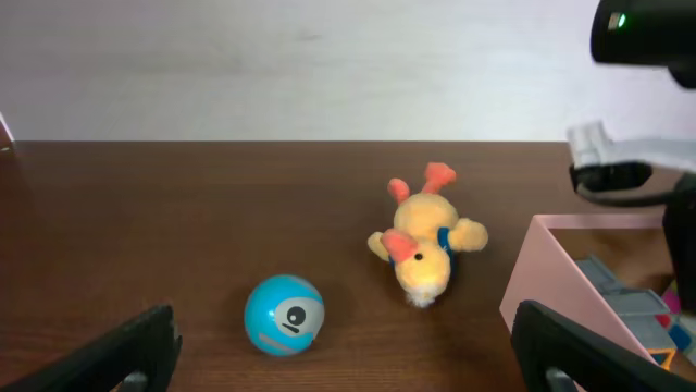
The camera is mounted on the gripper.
Of the blue ball at column 284, row 311 and the yellow plush duck at column 431, row 233, the camera is farther from the yellow plush duck.
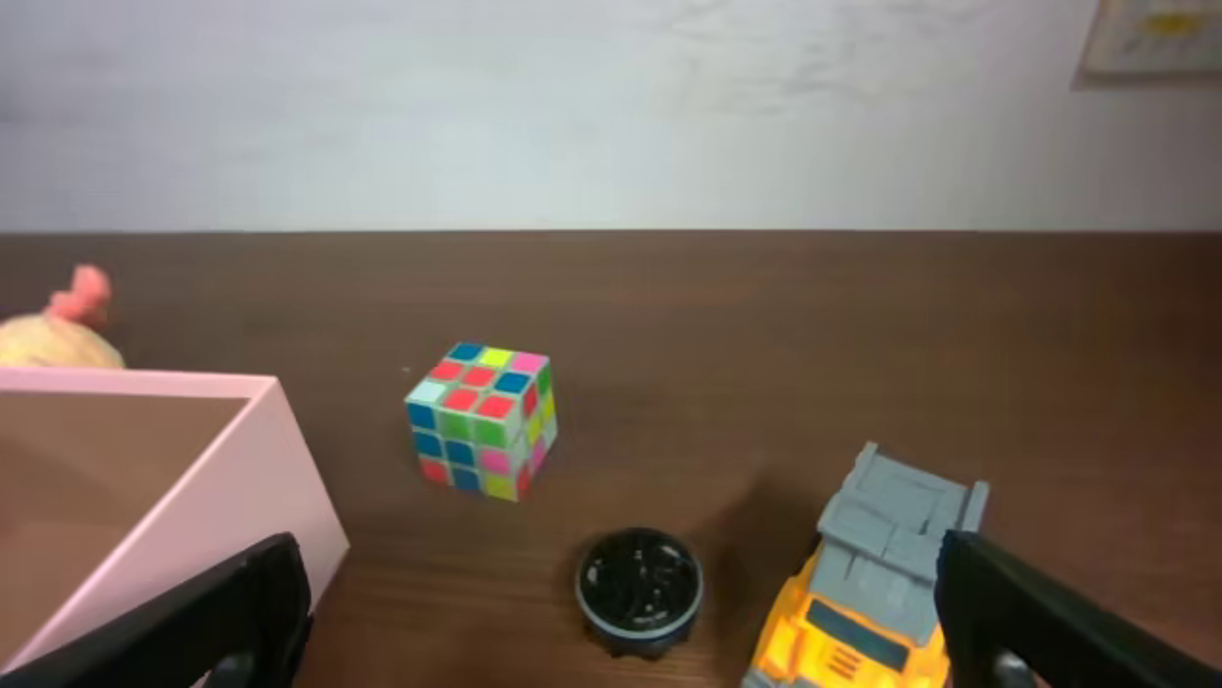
Of the yellow plush duck at column 48, row 337 and the colour cube at column 482, row 402, the camera is farther from the yellow plush duck.
